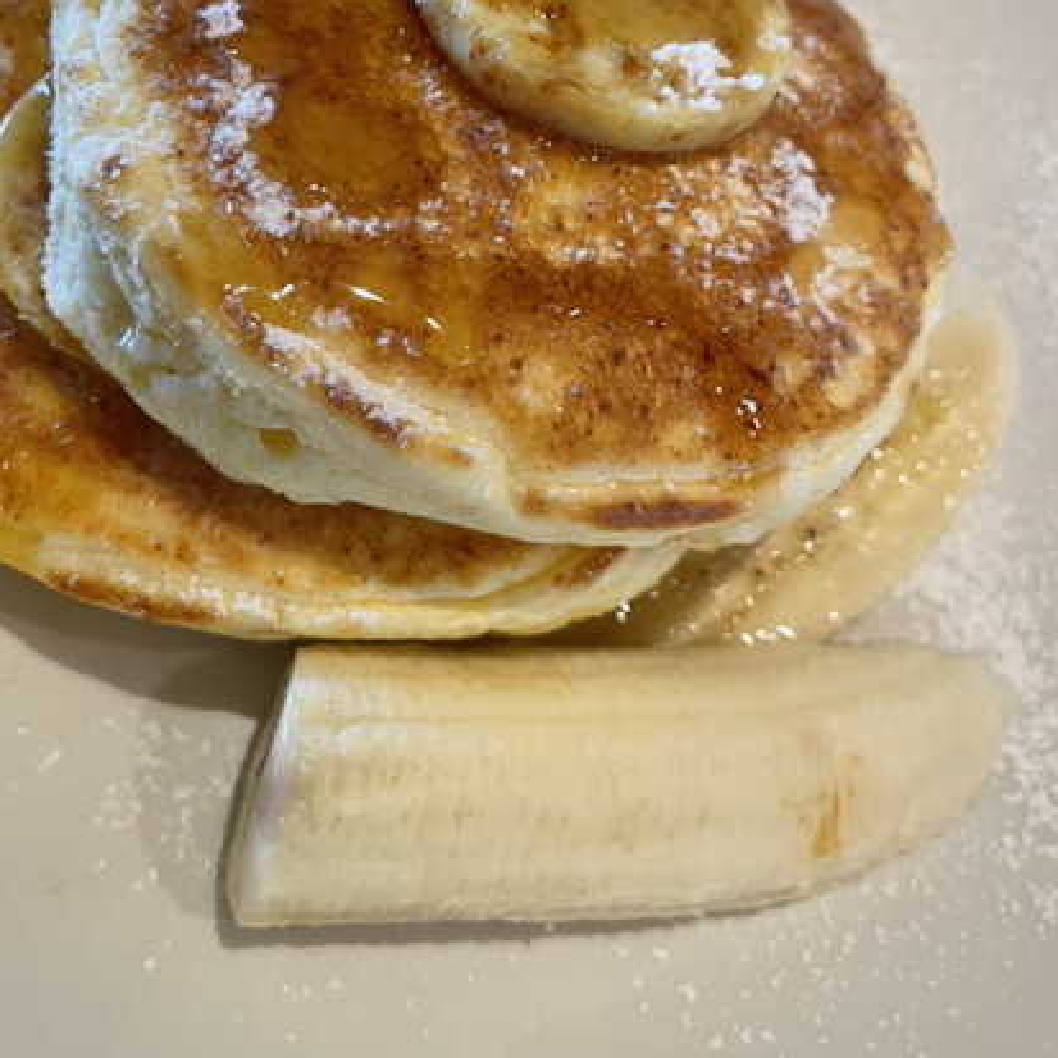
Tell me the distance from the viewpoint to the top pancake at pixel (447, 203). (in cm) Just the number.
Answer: 23.7
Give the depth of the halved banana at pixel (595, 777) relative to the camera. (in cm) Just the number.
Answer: 24.6
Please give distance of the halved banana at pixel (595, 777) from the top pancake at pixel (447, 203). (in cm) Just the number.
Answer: 7.1
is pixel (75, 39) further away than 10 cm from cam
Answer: Yes
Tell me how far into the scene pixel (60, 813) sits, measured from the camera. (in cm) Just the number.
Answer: 23.9
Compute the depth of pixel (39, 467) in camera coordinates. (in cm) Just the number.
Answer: 24.3
